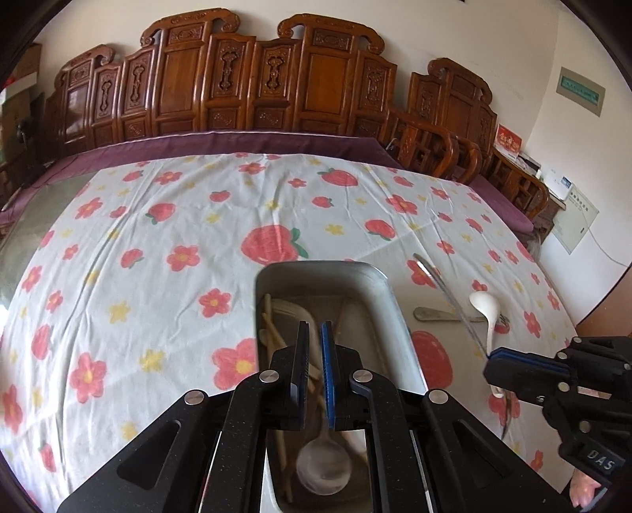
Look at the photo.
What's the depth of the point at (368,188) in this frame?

About 46.1 cm.

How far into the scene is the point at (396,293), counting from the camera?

The camera is 28.6 cm from the point at (396,293).

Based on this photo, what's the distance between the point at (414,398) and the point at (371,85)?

Close to 129.6 cm.

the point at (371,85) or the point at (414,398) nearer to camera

The point at (414,398) is closer.

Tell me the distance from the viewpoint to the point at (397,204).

The camera is 43.8 cm from the point at (397,204).

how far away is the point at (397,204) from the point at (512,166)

About 127.5 cm apart.

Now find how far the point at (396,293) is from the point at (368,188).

I'd say 25.8 cm.

